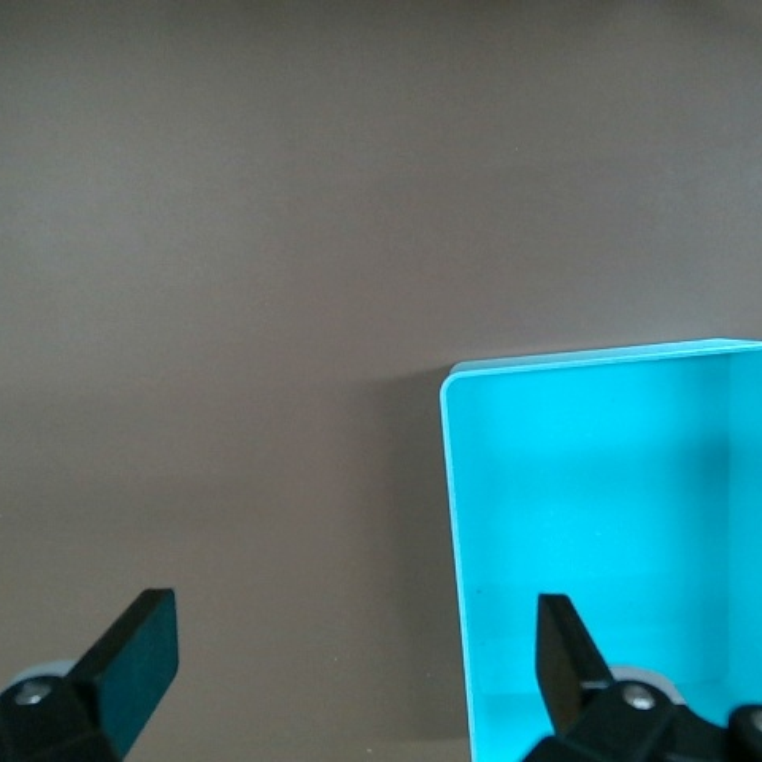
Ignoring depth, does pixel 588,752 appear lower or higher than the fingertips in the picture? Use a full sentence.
In the picture, pixel 588,752 appears lower than the fingertips.
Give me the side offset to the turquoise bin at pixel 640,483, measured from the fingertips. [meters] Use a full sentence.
Compared with the fingertips, the turquoise bin at pixel 640,483 sits off to the side by 0.207 m right.
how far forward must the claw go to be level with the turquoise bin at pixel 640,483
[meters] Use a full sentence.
Along where the gripper points, the separation between its tips and the turquoise bin at pixel 640,483 is 0.326 m.
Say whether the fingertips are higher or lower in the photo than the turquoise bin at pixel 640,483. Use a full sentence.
In the photo, the fingertips appear lower than the turquoise bin at pixel 640,483.
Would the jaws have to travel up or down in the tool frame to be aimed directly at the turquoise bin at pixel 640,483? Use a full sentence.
In the end effector's frame, the vertical direction toward the turquoise bin at pixel 640,483 is down.
